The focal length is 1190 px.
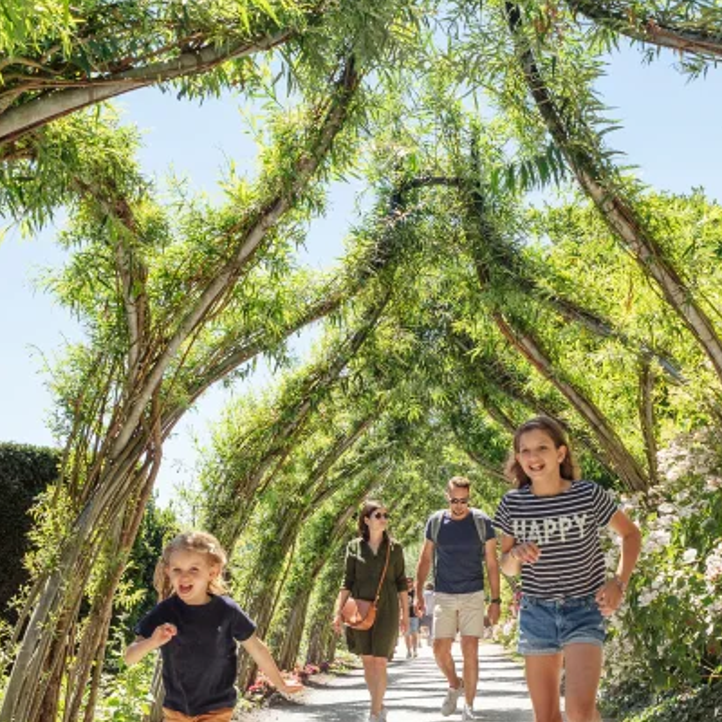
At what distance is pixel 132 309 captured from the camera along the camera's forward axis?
6.14m

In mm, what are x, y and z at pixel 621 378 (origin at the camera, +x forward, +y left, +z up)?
(10651, -2352, -156)

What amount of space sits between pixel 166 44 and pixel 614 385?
7.70m

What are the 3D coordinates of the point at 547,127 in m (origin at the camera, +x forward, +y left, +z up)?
(5.62, -0.89, 1.12)

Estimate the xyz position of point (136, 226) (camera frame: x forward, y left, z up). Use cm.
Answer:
(584, 109, 65)

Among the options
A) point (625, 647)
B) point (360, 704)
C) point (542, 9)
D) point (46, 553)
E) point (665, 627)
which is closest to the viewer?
point (542, 9)

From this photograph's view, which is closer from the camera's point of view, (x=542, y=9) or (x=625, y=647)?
(x=542, y=9)

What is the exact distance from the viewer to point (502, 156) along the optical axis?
722 centimetres

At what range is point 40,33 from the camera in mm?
3270

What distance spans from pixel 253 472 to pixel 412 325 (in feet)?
7.63

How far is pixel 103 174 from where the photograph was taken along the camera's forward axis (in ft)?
18.0

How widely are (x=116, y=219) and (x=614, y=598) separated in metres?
2.88

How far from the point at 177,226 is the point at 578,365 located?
5.30m

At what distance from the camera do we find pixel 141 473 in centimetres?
647

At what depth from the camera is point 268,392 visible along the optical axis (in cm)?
1103

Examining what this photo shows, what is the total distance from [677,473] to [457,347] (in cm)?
508

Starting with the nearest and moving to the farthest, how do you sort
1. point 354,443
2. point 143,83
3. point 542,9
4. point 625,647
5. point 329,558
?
point 143,83
point 542,9
point 625,647
point 354,443
point 329,558

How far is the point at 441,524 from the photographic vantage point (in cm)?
901

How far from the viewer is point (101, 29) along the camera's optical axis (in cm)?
388

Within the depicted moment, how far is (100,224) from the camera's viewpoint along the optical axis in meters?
5.86

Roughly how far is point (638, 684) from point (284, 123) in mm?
5567

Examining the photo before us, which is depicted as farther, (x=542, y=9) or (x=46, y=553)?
(x=46, y=553)

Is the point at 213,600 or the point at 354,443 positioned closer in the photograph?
the point at 213,600
